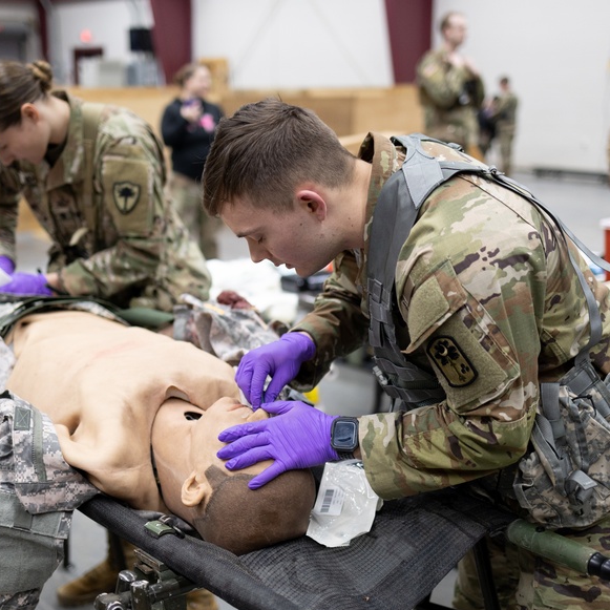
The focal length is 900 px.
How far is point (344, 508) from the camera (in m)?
1.55
